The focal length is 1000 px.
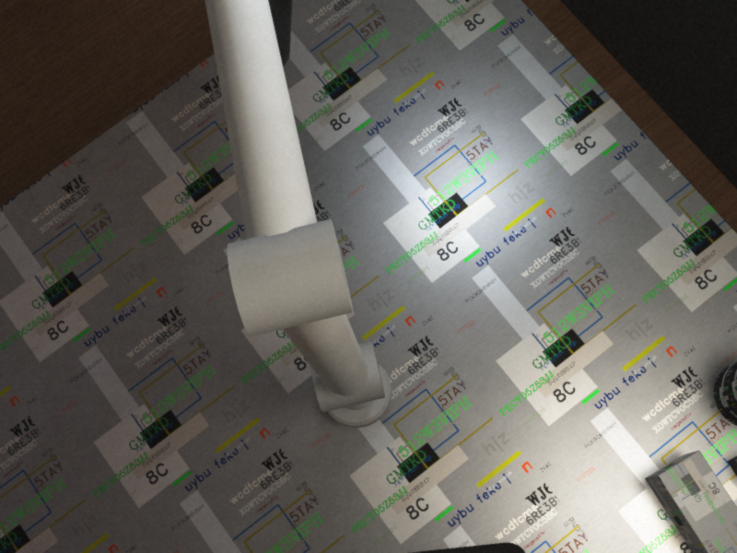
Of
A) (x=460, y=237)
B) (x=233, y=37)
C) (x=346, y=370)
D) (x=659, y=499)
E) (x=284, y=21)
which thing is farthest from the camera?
(x=460, y=237)

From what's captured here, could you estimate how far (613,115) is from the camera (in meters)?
1.405

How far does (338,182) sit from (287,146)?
64.8 centimetres

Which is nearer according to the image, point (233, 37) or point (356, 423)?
point (233, 37)

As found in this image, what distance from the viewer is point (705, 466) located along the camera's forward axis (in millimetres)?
1205

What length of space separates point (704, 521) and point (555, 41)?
27.14 inches

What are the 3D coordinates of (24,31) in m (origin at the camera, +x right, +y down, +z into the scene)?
(-0.762, -0.542, 2.212)

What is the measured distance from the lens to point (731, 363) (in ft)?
4.235

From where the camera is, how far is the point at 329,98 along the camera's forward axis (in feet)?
4.725

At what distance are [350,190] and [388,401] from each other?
12.10 inches

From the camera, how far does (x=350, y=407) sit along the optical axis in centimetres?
126.7

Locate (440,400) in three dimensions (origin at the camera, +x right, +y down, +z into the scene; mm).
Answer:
(96, 164, 1324)

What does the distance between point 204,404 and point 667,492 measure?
605 mm

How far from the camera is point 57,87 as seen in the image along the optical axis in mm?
2173

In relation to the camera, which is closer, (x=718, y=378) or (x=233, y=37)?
(x=233, y=37)

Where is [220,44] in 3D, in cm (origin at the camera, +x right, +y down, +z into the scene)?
(-12.1, -19.0, 82.0)

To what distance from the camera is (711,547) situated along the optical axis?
118.3 centimetres

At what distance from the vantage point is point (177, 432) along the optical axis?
1.337 metres

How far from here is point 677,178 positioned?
4.518 feet

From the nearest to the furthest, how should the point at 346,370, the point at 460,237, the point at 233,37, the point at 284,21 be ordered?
1. the point at 233,37
2. the point at 346,370
3. the point at 284,21
4. the point at 460,237

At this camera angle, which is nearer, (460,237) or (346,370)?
(346,370)

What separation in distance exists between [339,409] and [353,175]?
336 mm

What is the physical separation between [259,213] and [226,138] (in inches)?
28.95
